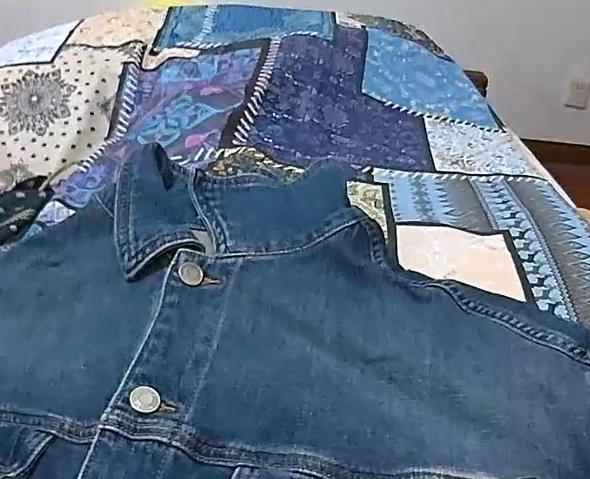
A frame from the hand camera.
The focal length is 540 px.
**Point to the patchwork quilt.**
334,106

**Give a pixel on the blue denim jacket, and its distance along the optical axis in mm.**
266,455, 239 millimetres

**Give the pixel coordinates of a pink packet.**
I don't see the pink packet anywhere in the frame.

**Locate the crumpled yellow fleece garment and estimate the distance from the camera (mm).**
I don't see any crumpled yellow fleece garment in this image.

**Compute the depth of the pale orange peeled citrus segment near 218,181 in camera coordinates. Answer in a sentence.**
I'd need a view that shows the pale orange peeled citrus segment, and this one doesn't.

**Estimate the distance between the camera and point 20,26. Answer in a sentence.**
I'd say 1400 millimetres.

